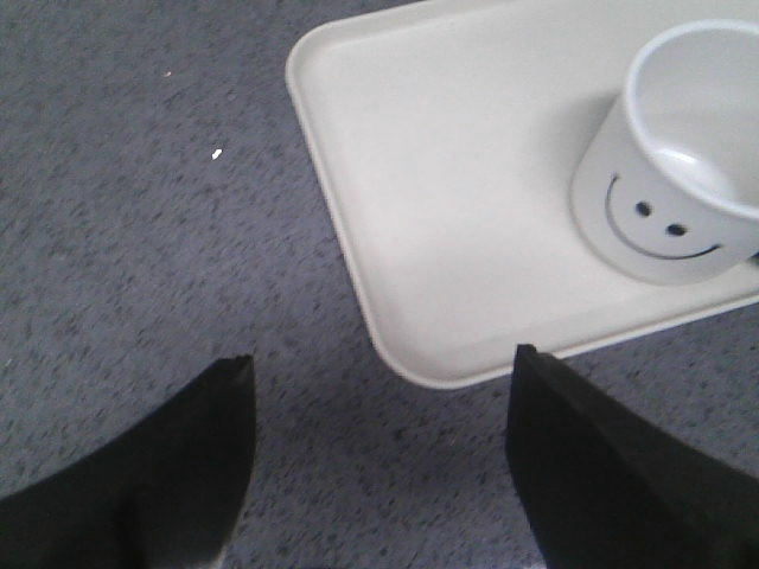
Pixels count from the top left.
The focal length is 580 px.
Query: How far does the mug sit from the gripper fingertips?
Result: about 16.1 centimeters
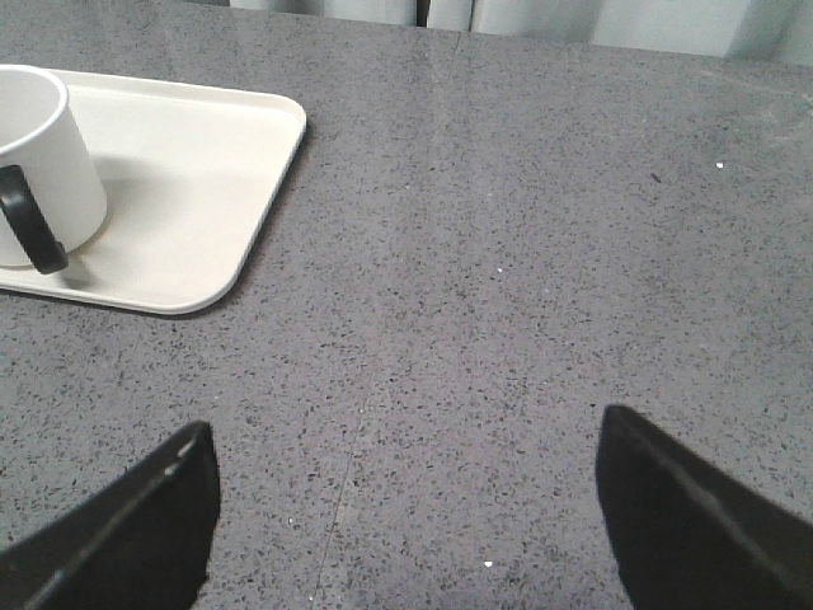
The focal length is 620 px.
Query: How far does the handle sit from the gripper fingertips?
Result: about 30.3 centimeters
